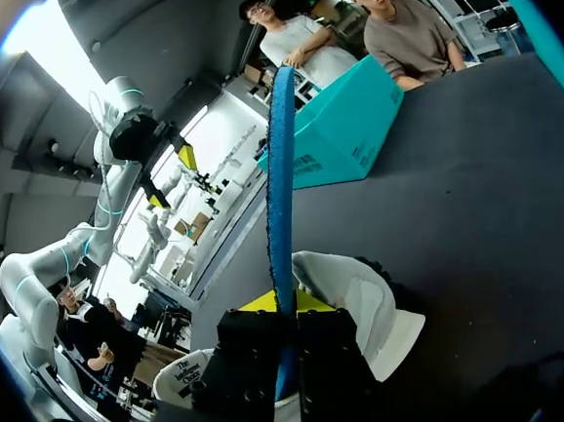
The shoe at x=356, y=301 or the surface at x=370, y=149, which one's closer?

That would be the shoe at x=356, y=301.

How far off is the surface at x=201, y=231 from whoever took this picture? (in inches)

The depth is 170.7in.

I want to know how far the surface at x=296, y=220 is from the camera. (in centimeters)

Around 48.4cm.

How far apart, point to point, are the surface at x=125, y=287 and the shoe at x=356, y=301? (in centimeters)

Approximately 570.7cm.

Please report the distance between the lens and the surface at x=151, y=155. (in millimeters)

About 308mm from the camera.

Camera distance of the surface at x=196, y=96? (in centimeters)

Maybe 420.0cm.

